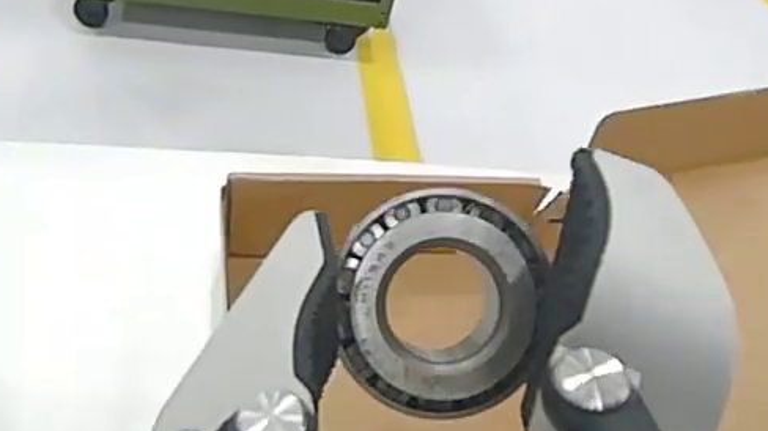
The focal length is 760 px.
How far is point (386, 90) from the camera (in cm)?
151.4
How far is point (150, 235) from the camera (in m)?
0.483
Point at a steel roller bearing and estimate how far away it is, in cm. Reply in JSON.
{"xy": [476, 372], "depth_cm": 11.9}
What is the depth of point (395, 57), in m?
1.587
